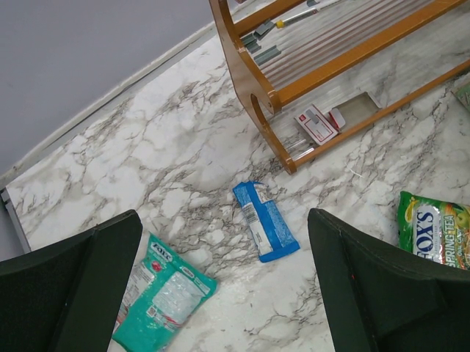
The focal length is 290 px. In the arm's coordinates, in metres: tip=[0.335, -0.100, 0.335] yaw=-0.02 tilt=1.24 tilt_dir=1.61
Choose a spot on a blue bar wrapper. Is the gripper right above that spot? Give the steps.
Blue bar wrapper: at (275, 241)
Spot straight below the gripper: (266, 263)
Error right in the picture: about 0.015 m
Error up in the picture: about 0.030 m
Picture right, in the arm's axes = (cos(yaw), sin(yaw)) = (cos(-0.02), sin(-0.02)) = (1.000, -0.020)
Picture up, in the arm's axes = (-sin(yaw), cos(yaw)) = (0.020, 1.000)
Move = error right * picture right + error up * picture up = 0.015 * (1.000, -0.020) + 0.030 * (0.020, 1.000) = (0.016, 0.030) m
Goal = tip + move = (0.335, -0.100) + (0.016, 0.030) = (0.351, -0.070) m
Length of the move = sqrt(0.016^2 + 0.030^2) = 0.034 m
Lined up (within 0.02 m)? 0.034 >= 0.02, so no
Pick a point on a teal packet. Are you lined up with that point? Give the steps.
Teal packet: at (165, 290)
Spot straight below the gripper: (266, 263)
Error right in the picture: about -0.147 m
Error up in the picture: about -0.038 m
Picture right, in the arm's axes = (cos(yaw), sin(yaw)) = (cos(-0.02), sin(-0.02)) = (1.000, -0.020)
Picture up, in the arm's axes = (-sin(yaw), cos(yaw)) = (0.020, 1.000)
Move = error right * picture right + error up * picture up = -0.147 * (1.000, -0.020) + (-0.038) * (0.020, 1.000) = (-0.148, -0.035) m
Goal = tip + move = (0.335, -0.100) + (-0.148, -0.035) = (0.187, -0.135) m
Length of the move = sqrt((-0.148)^2 + (-0.035)^2) = 0.152 m
Lined up (within 0.02 m)? 0.152 >= 0.02, so no
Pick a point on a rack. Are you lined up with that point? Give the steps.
Rack: at (324, 48)
Spot straight below the gripper: (266, 263)
Error right in the picture: about 0.096 m
Error up in the picture: about 0.251 m
Picture right, in the arm's axes = (cos(yaw), sin(yaw)) = (cos(-0.02), sin(-0.02)) = (1.000, -0.020)
Picture up, in the arm's axes = (-sin(yaw), cos(yaw)) = (0.020, 1.000)
Move = error right * picture right + error up * picture up = 0.096 * (1.000, -0.020) + 0.251 * (0.020, 1.000) = (0.101, 0.249) m
Goal = tip + move = (0.335, -0.100) + (0.101, 0.249) = (0.436, 0.149) m
Length of the move = sqrt(0.101^2 + 0.249^2) = 0.269 m
Lined up (within 0.02 m)? 0.269 >= 0.02, so no
